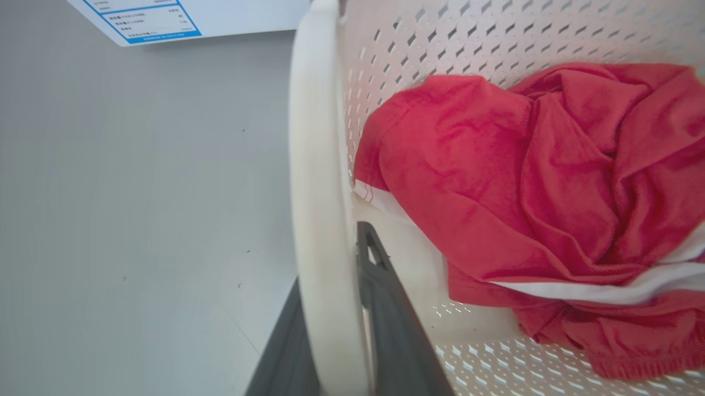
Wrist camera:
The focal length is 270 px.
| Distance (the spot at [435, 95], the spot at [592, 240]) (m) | 0.142 |
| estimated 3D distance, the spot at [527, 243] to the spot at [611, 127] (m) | 0.100 |
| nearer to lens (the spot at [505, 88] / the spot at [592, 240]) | spot at [592, 240] |
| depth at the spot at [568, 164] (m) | 0.184 |
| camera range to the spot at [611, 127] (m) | 0.176 |
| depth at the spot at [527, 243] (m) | 0.172 |
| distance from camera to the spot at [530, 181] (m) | 0.186 |
